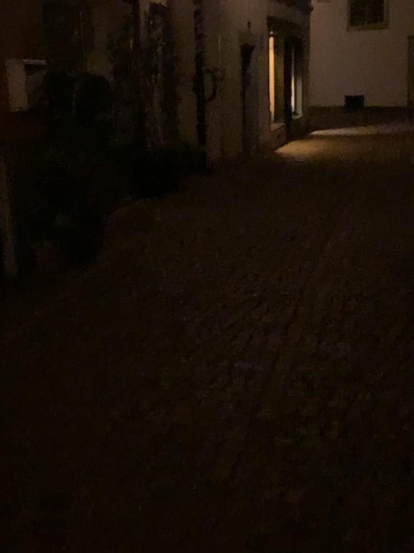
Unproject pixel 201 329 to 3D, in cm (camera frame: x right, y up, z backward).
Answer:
(-3, -31, -457)

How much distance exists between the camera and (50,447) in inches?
124

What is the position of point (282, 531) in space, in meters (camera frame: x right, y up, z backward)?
(0.24, -0.82, -2.56)

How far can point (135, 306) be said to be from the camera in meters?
4.98

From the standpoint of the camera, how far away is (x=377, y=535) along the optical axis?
8.28 feet

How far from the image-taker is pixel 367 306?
16.1 feet

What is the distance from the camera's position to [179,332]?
451cm

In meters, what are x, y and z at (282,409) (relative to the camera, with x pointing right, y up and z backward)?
(0.33, -0.59, -3.48)

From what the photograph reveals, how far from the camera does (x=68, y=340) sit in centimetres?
440

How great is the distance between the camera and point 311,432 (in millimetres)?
3260

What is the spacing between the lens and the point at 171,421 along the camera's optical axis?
134 inches

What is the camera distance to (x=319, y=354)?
413cm
